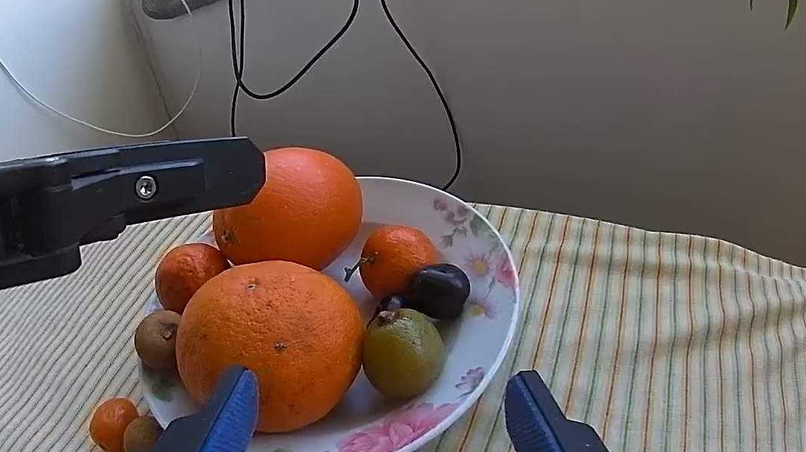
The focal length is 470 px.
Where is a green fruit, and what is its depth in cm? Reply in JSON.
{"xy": [402, 351], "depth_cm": 16.7}
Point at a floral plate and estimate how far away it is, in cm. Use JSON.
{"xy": [368, 429], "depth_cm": 16.4}
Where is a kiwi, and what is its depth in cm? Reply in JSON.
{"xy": [156, 330], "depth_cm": 17.9}
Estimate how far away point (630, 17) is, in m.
0.31
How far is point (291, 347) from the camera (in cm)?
15.3
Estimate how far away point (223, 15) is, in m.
0.46
